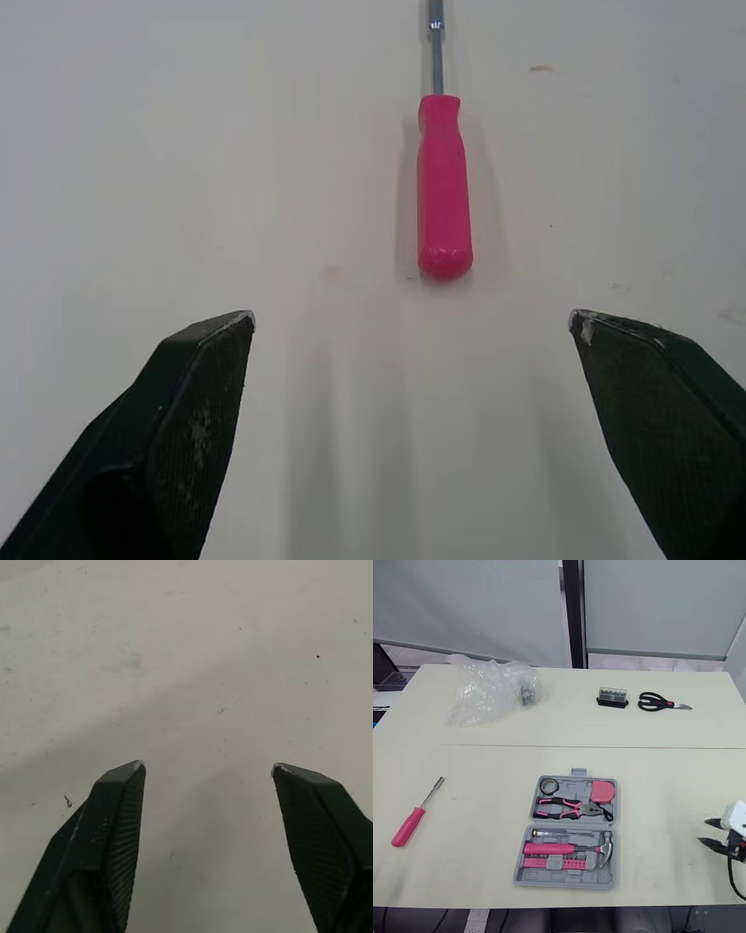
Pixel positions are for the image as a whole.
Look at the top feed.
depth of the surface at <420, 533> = 14.4 cm
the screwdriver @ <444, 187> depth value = 17.3 cm
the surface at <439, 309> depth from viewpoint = 17.3 cm
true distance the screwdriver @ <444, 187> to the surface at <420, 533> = 11.7 cm
